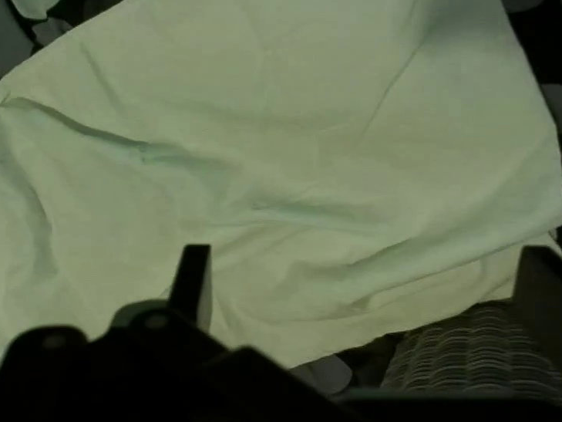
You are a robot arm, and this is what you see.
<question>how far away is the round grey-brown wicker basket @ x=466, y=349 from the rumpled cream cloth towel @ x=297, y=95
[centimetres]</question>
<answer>Just about 23.7 centimetres.</answer>
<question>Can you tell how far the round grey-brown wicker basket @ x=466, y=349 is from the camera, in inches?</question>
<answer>Estimated at 17.7 inches.</answer>
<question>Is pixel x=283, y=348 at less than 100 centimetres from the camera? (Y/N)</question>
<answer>Y.</answer>
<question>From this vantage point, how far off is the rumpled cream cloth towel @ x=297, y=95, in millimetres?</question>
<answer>The camera is 436 millimetres from the rumpled cream cloth towel @ x=297, y=95.</answer>
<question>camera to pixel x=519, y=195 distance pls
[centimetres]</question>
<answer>Estimated at 40.1 centimetres.</answer>
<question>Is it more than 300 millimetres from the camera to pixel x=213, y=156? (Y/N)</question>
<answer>Y.</answer>
